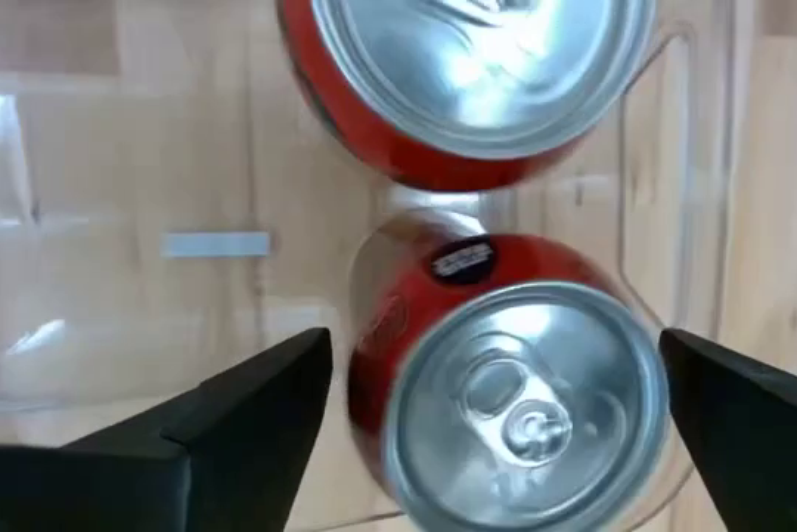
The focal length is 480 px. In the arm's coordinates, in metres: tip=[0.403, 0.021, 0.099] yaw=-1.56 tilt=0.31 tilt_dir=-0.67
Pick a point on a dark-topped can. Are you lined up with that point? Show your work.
Dark-topped can: pixel (506, 376)
Spot straight below the gripper: (496, 350)
Error right in the picture: about -0.006 m, ignoring height (the point only appears right of the landing spot because of the viewpoint)
Error up in the picture: about 0.003 m
Picture right, in the arm's axes = (cos(yaw), sin(yaw)) = (cos(-1.56), sin(-1.56)) = (0.011, -1.000)
Picture up, in the arm's axes = (-sin(yaw), cos(yaw)) = (1.000, 0.011)
Move = error right * picture right + error up * picture up = -0.006 * (0.011, -1.000) + 0.003 * (1.000, 0.011) = (0.003, 0.006) m
Target = tip + move = (0.403, 0.021) + (0.003, 0.006) = (0.406, 0.027) m
Distance to move = sqrt(0.003^2 + 0.006^2) = 0.007 m
Lined up (within 0.02 m)? 0.007 < 0.02, so yes
